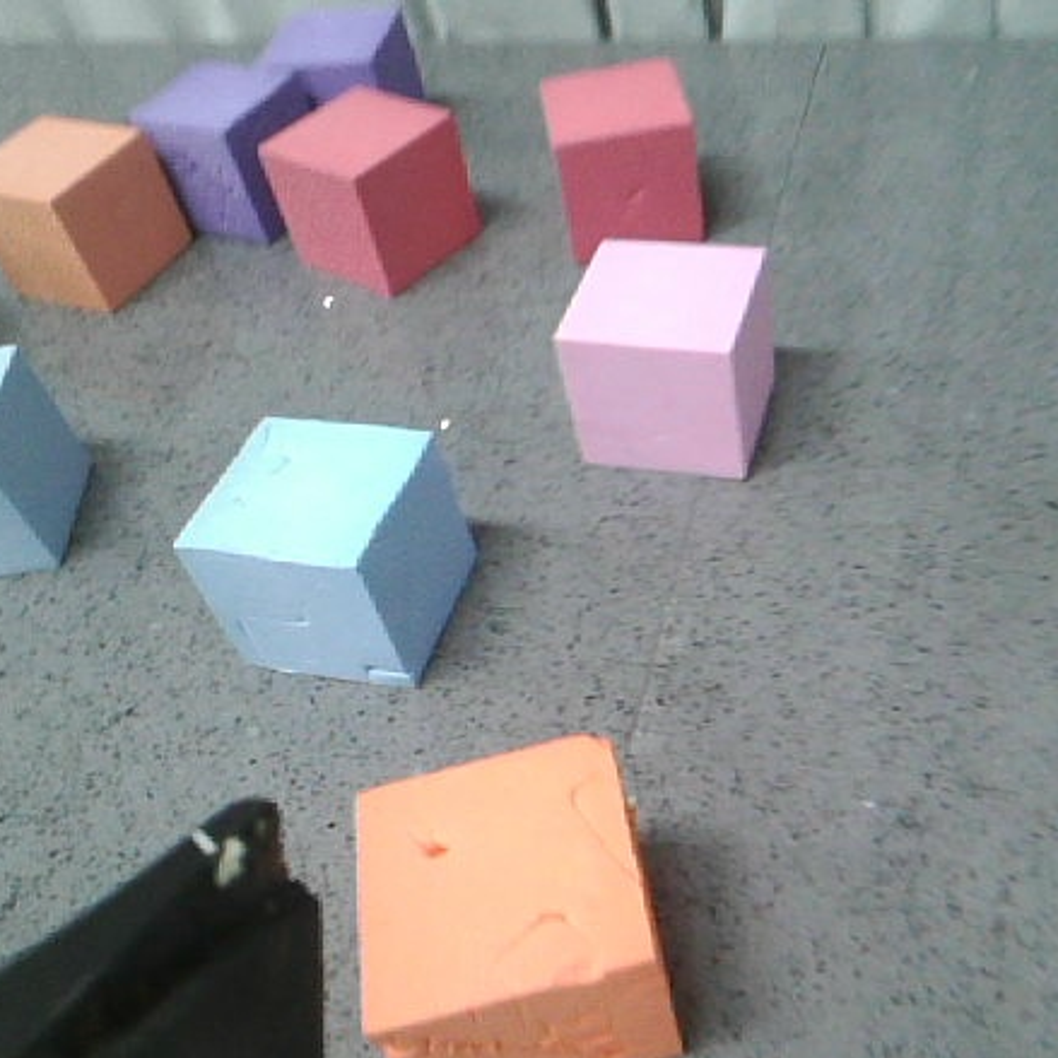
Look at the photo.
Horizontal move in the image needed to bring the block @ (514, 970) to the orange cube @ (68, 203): left.
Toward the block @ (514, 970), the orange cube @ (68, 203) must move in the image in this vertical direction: down.
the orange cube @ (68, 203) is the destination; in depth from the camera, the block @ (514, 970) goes farther
